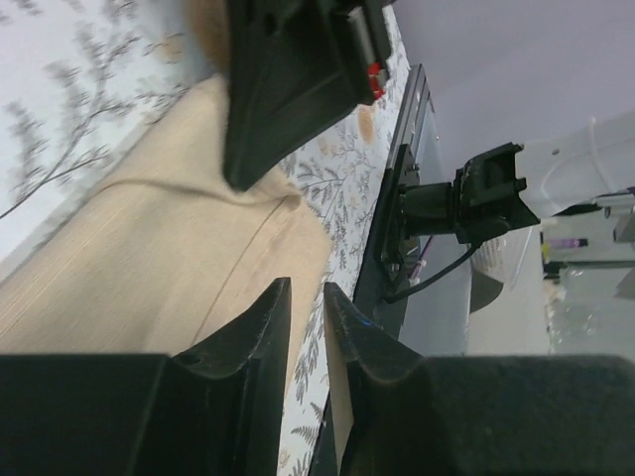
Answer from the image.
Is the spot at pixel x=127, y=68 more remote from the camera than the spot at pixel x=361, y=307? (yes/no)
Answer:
no
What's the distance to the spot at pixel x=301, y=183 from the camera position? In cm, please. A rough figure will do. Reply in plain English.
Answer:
From the viewpoint of this photo, the spot at pixel x=301, y=183 is 29 centimetres away.
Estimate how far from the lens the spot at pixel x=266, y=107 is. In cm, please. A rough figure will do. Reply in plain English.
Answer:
The camera depth at the spot at pixel x=266, y=107 is 19 centimetres.
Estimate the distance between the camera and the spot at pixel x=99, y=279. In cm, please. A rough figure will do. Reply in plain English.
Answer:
The distance between the camera and the spot at pixel x=99, y=279 comes out to 15 centimetres.
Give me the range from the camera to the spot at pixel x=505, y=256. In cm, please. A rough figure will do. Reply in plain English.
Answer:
The z-distance from the camera to the spot at pixel x=505, y=256 is 105 centimetres.
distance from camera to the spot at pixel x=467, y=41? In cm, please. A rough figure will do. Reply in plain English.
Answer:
The distance between the camera and the spot at pixel x=467, y=41 comes out to 57 centimetres.
